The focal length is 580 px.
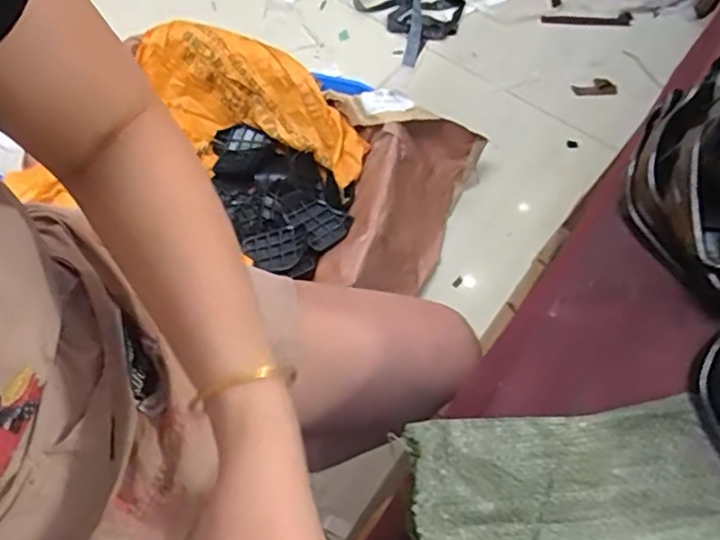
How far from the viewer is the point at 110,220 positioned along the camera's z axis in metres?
0.315

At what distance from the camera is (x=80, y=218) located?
430mm

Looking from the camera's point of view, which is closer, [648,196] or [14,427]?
[14,427]

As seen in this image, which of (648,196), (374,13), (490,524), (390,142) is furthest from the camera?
(374,13)

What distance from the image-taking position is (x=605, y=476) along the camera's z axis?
0.352m

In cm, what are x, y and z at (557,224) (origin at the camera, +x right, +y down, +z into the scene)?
(37.5, -8.6, 114.2)

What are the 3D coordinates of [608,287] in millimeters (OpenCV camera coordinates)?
(173, 13, 421)

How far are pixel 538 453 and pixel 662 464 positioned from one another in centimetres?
8.1

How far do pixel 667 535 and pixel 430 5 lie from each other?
4.576 ft

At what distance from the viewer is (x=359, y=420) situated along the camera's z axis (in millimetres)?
587

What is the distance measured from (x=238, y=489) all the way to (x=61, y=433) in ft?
0.457

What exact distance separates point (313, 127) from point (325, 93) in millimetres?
70

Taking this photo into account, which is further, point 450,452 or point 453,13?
point 453,13

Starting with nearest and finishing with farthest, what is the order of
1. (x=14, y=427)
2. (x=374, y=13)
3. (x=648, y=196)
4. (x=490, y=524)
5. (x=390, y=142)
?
(x=14, y=427), (x=490, y=524), (x=648, y=196), (x=390, y=142), (x=374, y=13)

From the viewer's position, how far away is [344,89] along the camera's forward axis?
3.793ft

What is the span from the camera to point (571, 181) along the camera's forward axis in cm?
129.6

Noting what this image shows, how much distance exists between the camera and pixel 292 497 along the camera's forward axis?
0.260 meters

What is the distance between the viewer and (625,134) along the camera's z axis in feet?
4.427

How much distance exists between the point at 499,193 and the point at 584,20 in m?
0.553

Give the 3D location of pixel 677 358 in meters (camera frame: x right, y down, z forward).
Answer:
(0.199, 0.056, 0.379)

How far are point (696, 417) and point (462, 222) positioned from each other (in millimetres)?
928

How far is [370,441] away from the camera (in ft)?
1.920

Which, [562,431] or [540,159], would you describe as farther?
[540,159]
